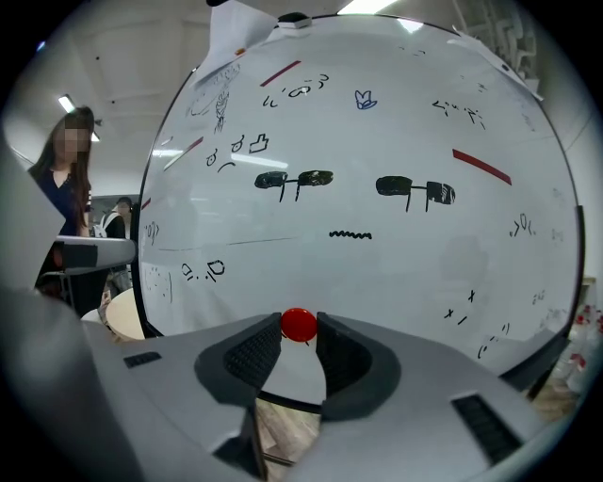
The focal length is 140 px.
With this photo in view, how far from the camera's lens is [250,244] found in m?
0.142

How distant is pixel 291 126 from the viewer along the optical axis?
13.2 centimetres

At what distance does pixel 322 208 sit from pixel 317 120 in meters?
0.101

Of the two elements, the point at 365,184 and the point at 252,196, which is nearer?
the point at 365,184

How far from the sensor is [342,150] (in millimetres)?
118

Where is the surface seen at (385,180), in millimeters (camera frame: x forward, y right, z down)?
(108, 74, -55)

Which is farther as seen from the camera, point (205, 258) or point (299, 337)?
point (205, 258)

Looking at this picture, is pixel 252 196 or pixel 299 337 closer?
pixel 299 337

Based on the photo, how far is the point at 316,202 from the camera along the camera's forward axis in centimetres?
12.4

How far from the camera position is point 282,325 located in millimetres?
103

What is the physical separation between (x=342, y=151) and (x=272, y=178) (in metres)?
0.074

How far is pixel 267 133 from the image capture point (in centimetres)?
14.0

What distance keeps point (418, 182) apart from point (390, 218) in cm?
4.6

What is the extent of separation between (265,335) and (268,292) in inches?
2.20

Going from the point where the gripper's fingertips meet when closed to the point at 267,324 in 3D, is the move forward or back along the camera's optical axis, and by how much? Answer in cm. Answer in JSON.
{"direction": "back", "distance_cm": 1.9}

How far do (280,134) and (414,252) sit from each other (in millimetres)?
179

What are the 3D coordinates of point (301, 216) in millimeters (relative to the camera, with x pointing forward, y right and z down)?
(128, 0, -23)

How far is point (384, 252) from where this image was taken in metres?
0.109

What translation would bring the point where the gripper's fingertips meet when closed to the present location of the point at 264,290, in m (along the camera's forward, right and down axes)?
(0.030, -0.030, -0.005)

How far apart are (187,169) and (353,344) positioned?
0.963ft

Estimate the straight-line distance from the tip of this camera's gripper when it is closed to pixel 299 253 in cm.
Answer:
4.8

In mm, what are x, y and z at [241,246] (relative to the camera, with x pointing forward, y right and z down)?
(144, -64, 4)

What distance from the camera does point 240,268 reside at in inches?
5.69

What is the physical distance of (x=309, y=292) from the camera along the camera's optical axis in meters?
0.125

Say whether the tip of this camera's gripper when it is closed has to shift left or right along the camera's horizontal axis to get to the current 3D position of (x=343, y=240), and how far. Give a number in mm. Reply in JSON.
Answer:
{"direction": "right", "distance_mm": 43}
